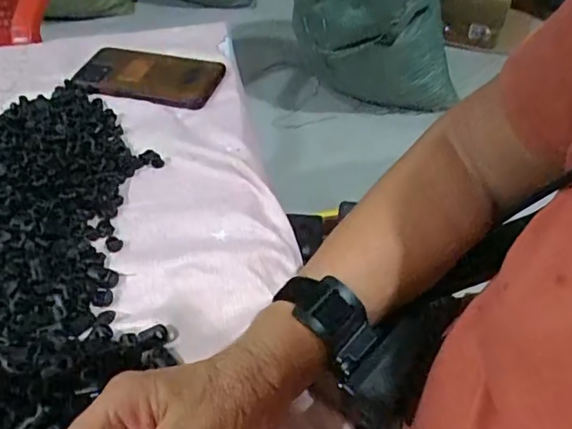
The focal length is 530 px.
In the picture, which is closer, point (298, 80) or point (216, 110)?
point (216, 110)

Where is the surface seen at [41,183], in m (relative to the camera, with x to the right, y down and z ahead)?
(-0.211, -0.027, 0.455)

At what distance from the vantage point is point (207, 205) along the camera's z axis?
0.455 metres

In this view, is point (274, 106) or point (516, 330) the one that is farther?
point (274, 106)

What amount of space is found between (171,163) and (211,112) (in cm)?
8.4

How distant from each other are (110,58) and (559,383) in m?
0.575

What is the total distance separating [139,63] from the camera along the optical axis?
606 millimetres

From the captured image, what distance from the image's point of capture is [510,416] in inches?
9.70

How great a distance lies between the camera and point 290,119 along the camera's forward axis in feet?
4.386

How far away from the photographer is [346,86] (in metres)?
1.352

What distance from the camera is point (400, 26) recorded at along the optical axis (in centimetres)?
111.9

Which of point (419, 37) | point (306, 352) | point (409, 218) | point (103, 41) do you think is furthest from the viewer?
point (419, 37)

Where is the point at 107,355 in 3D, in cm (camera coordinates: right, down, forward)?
(-12.1, 9.6, 35.6)

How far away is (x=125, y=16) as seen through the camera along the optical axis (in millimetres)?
1930

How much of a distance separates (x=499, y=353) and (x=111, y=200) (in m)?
0.343

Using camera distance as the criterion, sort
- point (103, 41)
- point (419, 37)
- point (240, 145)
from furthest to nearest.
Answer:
point (419, 37) > point (103, 41) > point (240, 145)

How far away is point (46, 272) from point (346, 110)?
42.29 inches

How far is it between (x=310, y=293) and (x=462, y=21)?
1290 mm

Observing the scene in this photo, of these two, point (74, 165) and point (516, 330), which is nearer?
point (516, 330)

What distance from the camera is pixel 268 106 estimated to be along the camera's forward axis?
4.466 ft

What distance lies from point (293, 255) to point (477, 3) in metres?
1.257

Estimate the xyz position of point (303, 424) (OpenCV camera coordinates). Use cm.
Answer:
(1.1, 13.7, 34.2)

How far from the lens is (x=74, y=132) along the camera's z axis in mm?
506
